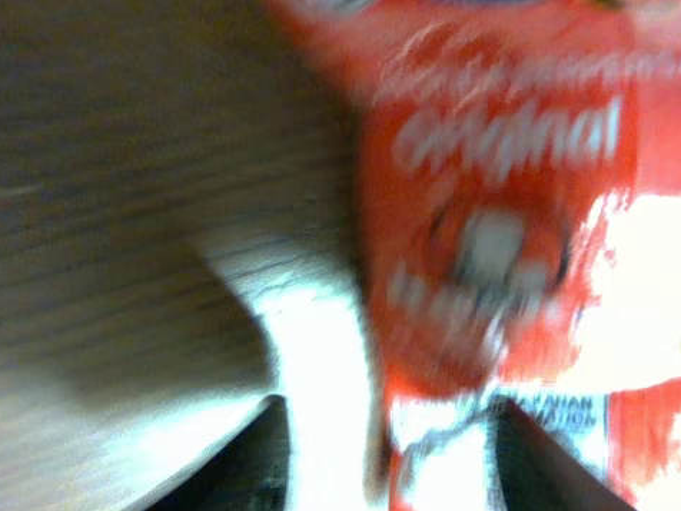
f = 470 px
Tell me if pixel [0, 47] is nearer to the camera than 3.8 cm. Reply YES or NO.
NO

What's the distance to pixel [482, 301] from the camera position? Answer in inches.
3.1

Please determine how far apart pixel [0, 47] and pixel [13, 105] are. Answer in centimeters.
0.8

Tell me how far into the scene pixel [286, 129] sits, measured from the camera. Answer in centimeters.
8.4

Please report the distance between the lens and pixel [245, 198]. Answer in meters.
0.087

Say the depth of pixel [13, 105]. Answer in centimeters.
7.3

